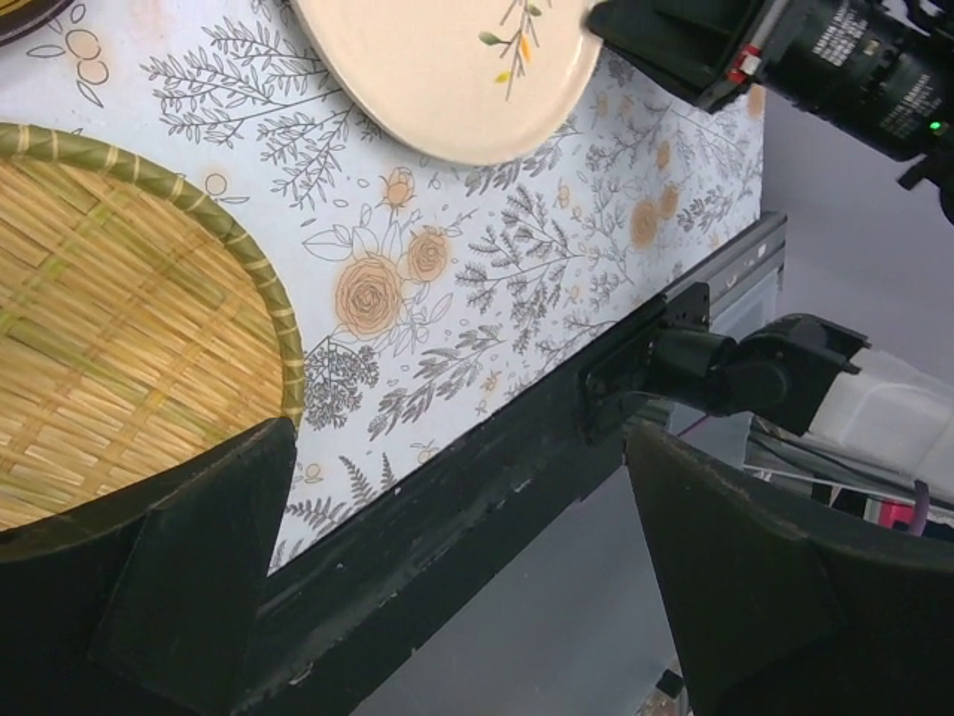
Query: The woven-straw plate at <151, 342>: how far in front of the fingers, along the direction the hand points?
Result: About 60 mm
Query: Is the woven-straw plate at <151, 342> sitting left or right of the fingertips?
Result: Left
